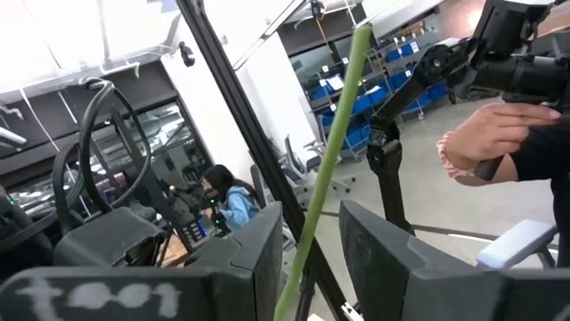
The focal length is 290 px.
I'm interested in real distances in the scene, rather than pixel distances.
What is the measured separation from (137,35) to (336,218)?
3.409 meters

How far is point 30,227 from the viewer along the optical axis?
0.180 metres

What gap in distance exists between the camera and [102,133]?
390.9 cm

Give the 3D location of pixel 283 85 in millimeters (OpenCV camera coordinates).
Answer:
(-48, -1228, 4547)

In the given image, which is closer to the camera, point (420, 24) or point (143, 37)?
point (143, 37)

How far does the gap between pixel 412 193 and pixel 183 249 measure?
2.418 meters

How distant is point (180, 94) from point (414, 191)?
143.54 inches

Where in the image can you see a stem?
[331, 147]

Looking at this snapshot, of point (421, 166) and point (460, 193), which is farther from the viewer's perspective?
point (421, 166)

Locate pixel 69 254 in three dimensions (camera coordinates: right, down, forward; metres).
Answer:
(-0.116, 0.049, 0.152)

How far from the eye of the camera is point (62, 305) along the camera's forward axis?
35mm

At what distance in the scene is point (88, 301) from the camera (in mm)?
35

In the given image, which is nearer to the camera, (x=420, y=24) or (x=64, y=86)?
(x=64, y=86)

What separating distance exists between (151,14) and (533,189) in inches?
167.50

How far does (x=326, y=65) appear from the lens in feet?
17.372

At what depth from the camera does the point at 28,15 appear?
2842mm

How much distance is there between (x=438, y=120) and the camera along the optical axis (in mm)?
5084

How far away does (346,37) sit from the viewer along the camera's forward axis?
5.693 m
